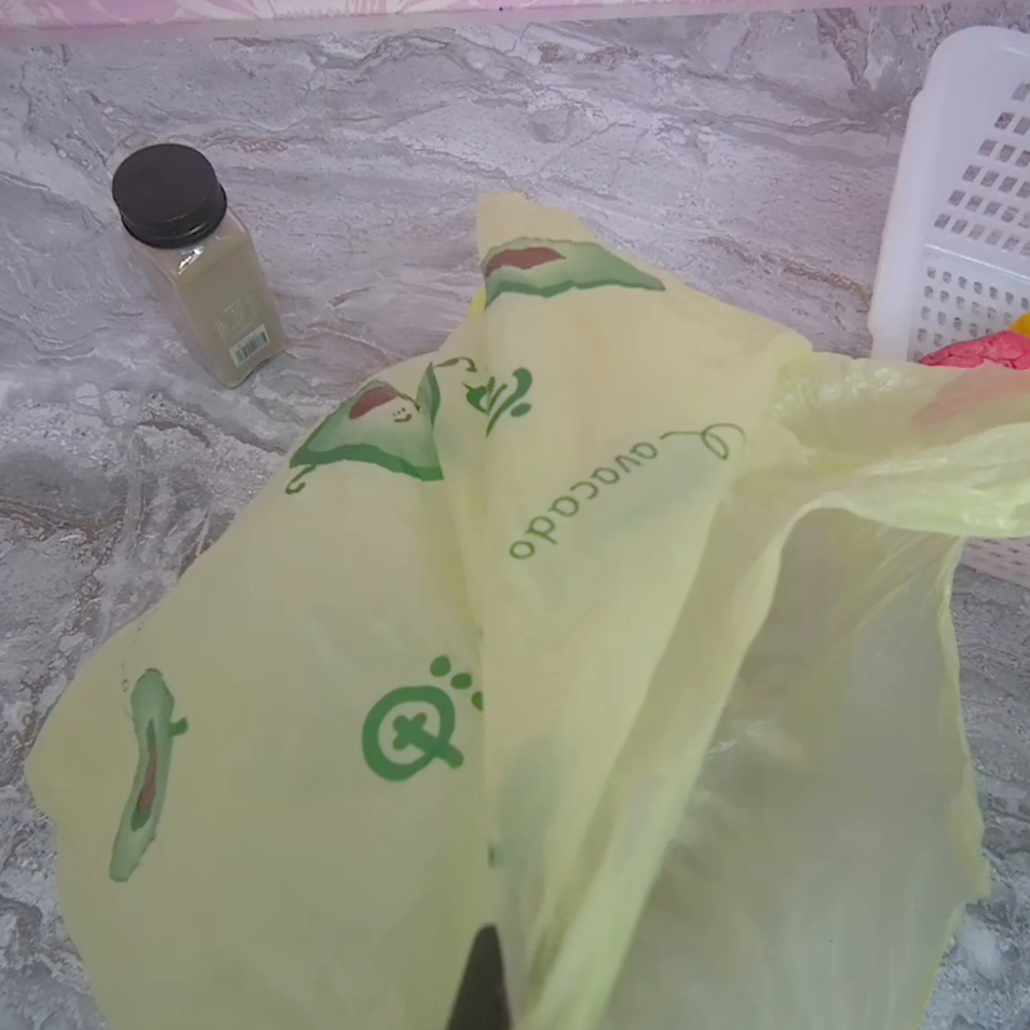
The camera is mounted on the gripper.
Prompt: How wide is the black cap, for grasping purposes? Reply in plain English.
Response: Approximately 4.2 centimeters.

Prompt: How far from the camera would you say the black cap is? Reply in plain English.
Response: Approximately 30.2 centimeters.

